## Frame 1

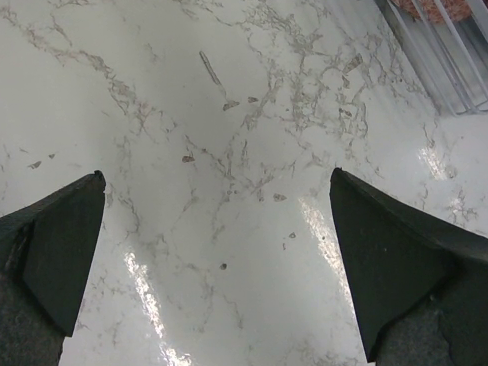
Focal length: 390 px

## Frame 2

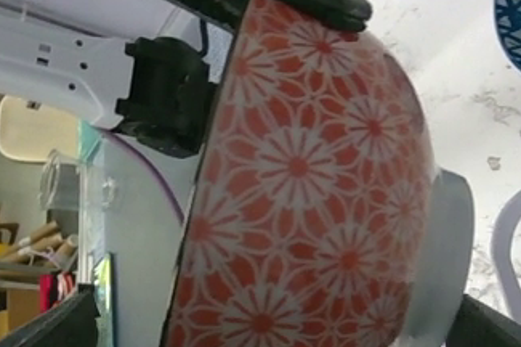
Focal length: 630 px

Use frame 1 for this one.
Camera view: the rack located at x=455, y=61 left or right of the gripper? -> Right, judging by the image.
